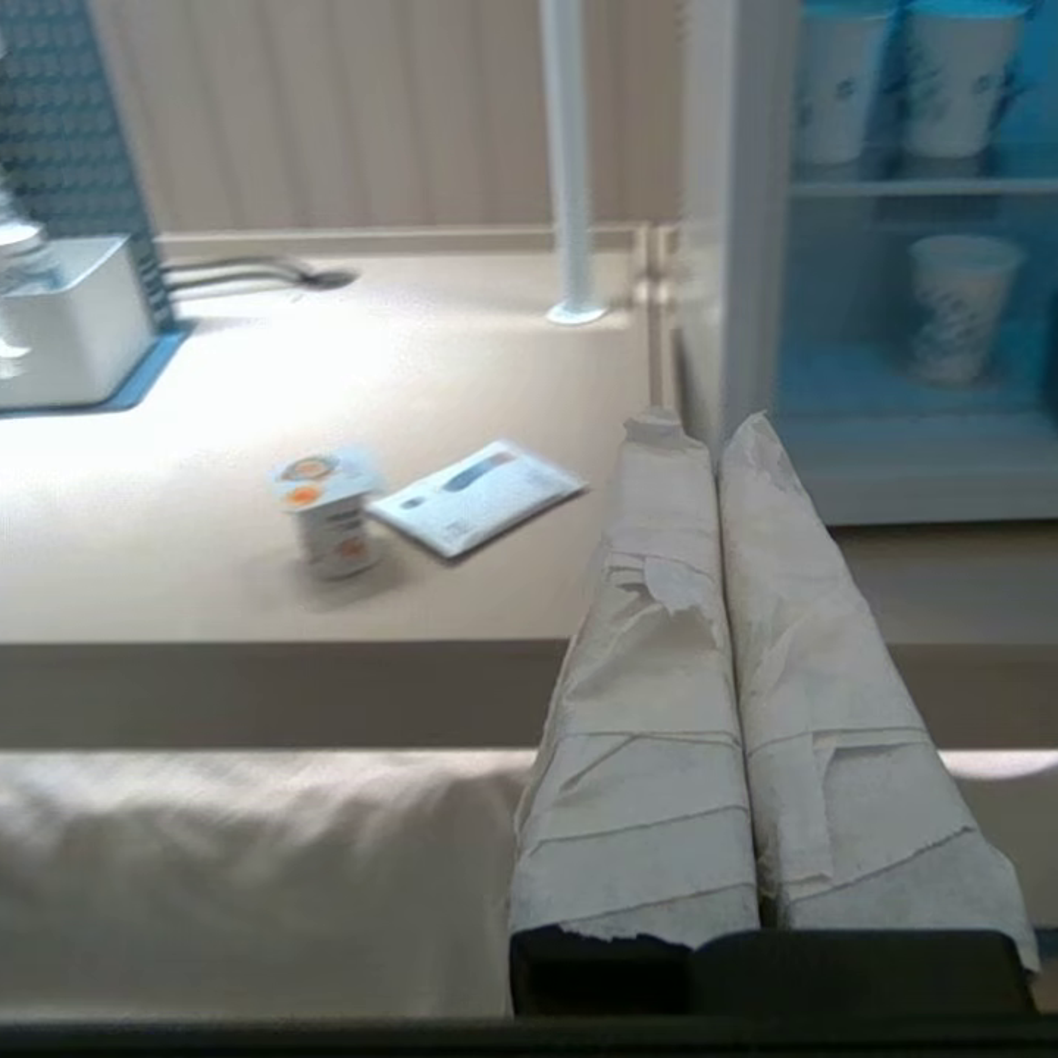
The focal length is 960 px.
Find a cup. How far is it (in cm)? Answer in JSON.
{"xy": [948, 90], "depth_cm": 61.7}
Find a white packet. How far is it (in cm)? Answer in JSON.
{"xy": [484, 494], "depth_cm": 67.8}
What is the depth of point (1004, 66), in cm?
61.2
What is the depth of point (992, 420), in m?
0.649
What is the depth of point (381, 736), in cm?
60.6
